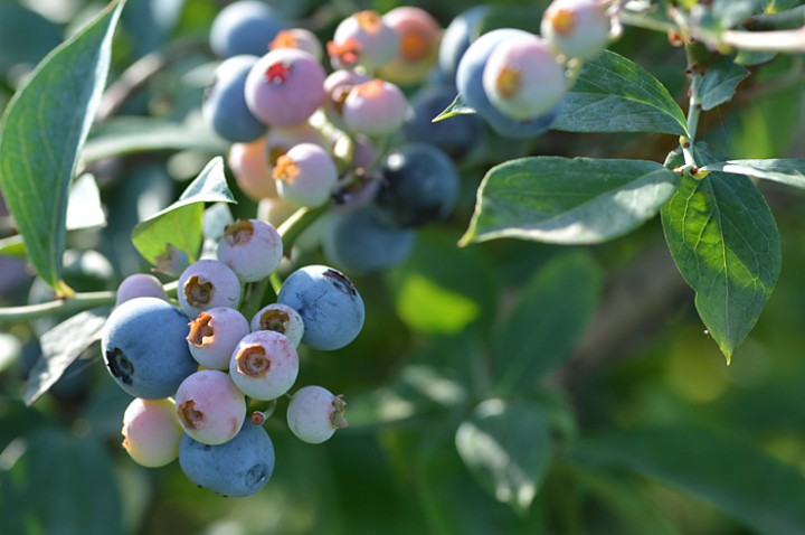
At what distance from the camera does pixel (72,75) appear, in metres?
Close to 0.239 m.
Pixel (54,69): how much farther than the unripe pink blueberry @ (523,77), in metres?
Pixel (54,69) is farther by 0.048 m.
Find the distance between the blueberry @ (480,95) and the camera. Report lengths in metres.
I'd estimate 0.216 m.
